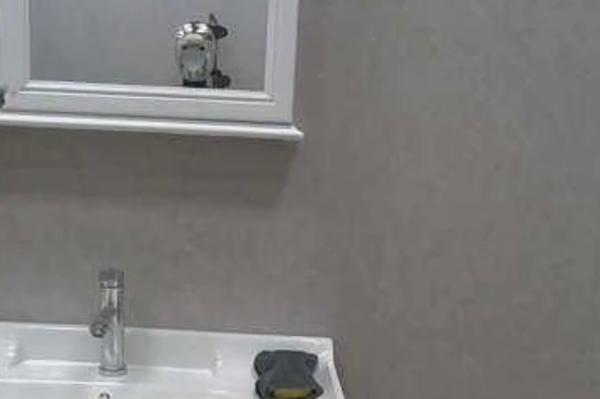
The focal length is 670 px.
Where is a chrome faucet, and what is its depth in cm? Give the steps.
Location: (109, 325)
Opposite edges: (105, 269), (109, 374)
Apparent size = √((109 − 105)² + (374 − 269)²) = 105 px
True size ≈ 19.1 cm
Depth = focal length × true size / apparent size = 670 × 19.1 / 105 = 121.9 cm
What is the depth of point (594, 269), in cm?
117.8
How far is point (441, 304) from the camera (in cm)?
120.5
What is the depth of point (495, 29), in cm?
109.9
